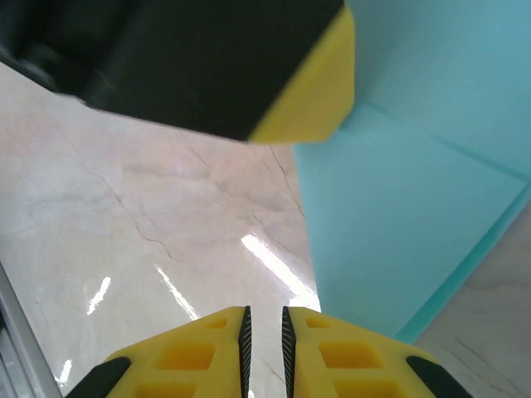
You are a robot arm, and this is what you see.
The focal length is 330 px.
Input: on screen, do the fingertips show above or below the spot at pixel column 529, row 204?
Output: below
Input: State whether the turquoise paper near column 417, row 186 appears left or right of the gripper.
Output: right
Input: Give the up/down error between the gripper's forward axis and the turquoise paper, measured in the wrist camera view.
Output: 3.2 cm up
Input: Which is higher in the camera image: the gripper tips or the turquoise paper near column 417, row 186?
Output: the turquoise paper near column 417, row 186
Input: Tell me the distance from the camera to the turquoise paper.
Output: 9.9 cm
